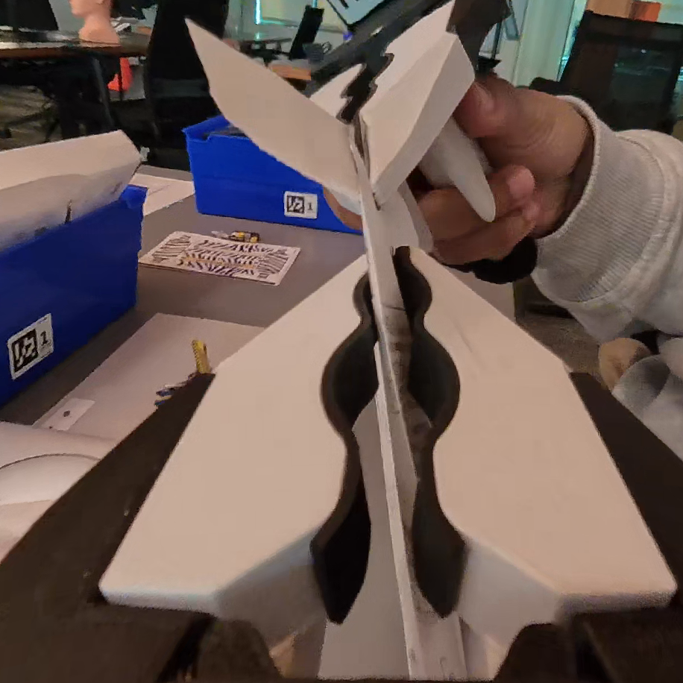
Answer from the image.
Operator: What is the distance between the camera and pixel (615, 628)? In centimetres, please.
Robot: I'd say 6.0 cm.
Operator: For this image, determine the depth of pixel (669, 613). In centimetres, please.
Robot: About 6.1 cm.
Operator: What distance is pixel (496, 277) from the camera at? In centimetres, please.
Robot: Roughly 27.3 cm.
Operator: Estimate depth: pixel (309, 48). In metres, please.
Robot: It's 2.054 m away.
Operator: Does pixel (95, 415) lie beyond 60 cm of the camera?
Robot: no
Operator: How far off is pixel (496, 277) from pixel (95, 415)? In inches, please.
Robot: Just about 10.4 in.
